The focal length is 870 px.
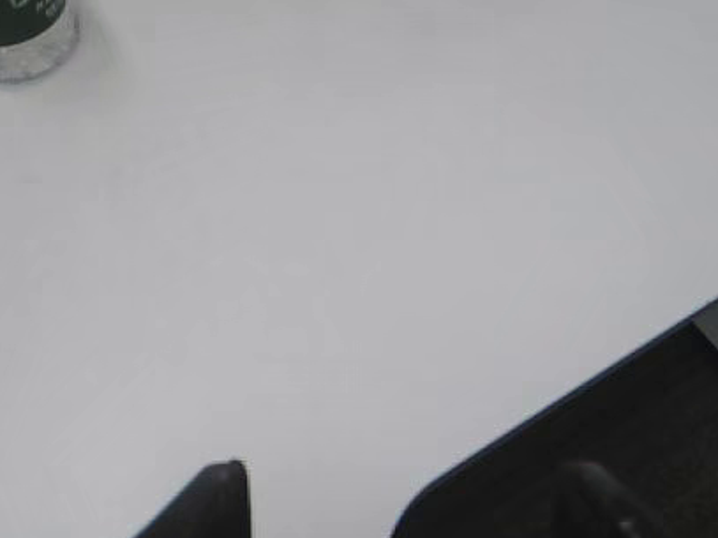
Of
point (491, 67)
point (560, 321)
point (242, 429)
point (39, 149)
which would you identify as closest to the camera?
point (242, 429)

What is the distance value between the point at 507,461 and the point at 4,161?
757 millimetres

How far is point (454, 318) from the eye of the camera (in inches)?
14.30

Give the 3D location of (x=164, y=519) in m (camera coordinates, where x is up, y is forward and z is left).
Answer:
(-0.029, 0.099, 0.022)

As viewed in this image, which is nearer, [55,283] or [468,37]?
[55,283]

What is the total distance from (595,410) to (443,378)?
0.76m

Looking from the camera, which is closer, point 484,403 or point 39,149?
point 484,403

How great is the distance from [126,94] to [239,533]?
13.43 inches

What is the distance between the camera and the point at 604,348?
0.36 m

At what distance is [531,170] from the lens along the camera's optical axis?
0.41m

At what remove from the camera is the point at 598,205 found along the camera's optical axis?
1.302 feet

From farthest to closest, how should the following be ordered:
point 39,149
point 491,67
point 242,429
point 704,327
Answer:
point 704,327, point 491,67, point 39,149, point 242,429

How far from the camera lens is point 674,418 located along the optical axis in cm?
104.8

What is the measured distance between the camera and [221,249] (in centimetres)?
37.5

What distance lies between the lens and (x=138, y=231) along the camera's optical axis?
378 millimetres

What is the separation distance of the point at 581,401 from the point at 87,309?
2.661 ft

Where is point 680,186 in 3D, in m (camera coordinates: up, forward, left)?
(0.039, 0.404, -0.150)

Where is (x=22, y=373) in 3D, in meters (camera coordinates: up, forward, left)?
(-0.041, 0.342, 0.131)

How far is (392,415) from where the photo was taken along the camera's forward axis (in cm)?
34.0

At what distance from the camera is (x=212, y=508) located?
0.10m

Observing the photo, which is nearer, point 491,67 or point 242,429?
point 242,429

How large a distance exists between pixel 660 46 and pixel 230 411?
11.40 inches

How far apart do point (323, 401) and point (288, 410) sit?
0.01 meters
